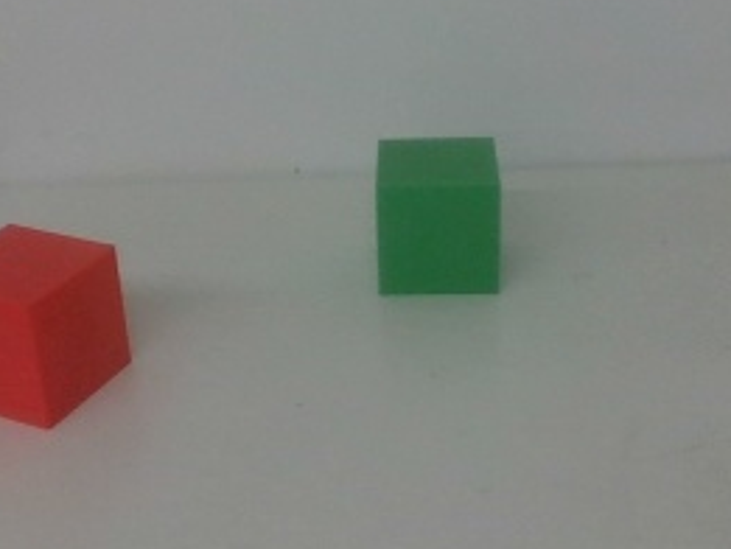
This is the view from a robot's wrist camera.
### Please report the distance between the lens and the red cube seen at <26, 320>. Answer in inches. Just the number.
17.5

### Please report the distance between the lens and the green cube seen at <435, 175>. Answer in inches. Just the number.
20.5

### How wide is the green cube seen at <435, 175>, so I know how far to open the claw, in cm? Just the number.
5.0

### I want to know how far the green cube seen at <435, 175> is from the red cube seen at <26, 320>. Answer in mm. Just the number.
176

